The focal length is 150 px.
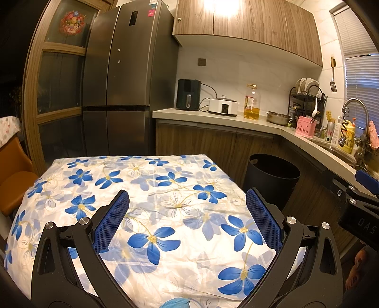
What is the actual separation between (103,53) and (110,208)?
127.3cm

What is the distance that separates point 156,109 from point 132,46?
1.801 feet

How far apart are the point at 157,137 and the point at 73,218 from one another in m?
0.929

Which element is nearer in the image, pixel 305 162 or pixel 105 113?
pixel 305 162

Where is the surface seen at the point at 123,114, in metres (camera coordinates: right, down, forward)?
(-0.476, -0.266, 0.958)

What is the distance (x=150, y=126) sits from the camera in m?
1.043

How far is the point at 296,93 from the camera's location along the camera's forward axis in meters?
1.128

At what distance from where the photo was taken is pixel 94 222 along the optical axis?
0.215ft

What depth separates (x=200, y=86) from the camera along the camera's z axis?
1.303m

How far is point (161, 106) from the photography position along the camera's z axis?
3.908 feet

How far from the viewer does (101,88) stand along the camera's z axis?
0.919 meters

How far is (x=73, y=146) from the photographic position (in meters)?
1.071

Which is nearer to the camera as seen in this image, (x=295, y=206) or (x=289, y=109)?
(x=295, y=206)

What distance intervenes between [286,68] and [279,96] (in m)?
0.383

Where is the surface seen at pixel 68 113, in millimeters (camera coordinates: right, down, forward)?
(-1056, -333, 925)

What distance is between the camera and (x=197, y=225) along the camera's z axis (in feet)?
0.966

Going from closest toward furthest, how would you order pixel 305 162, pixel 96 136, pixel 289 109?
pixel 305 162
pixel 96 136
pixel 289 109

